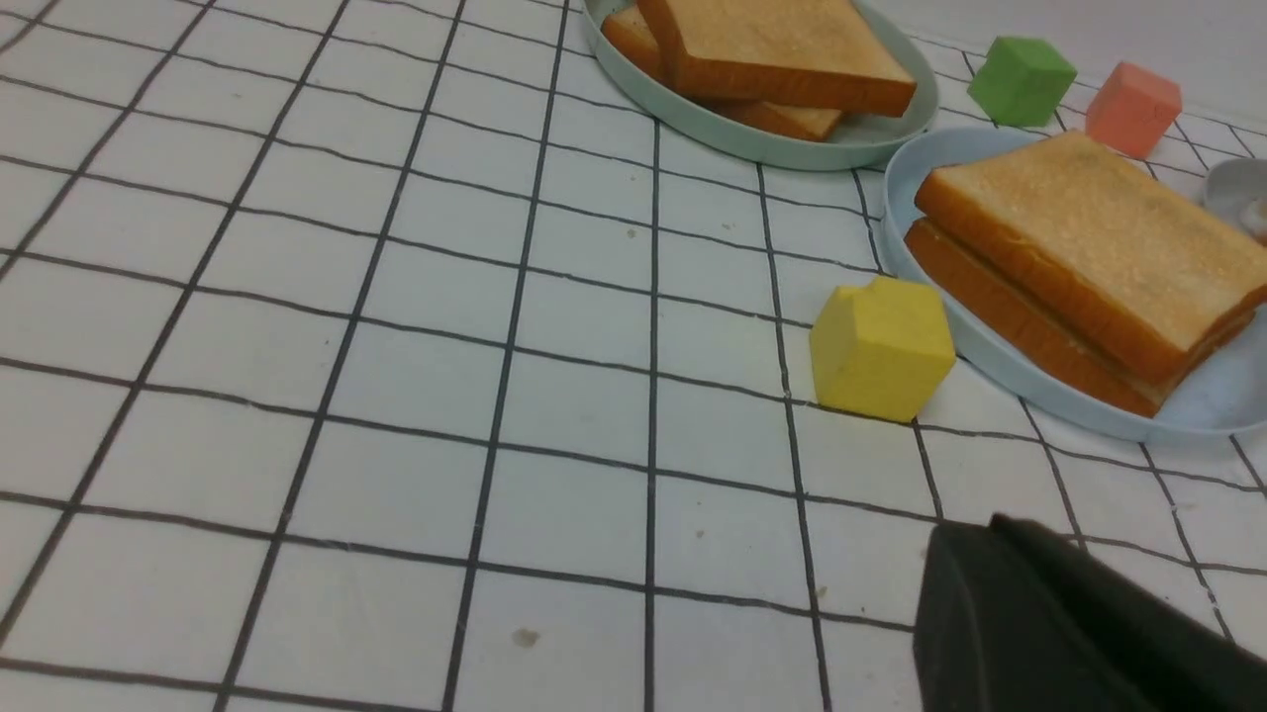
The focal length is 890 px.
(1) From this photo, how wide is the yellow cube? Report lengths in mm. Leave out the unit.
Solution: 53
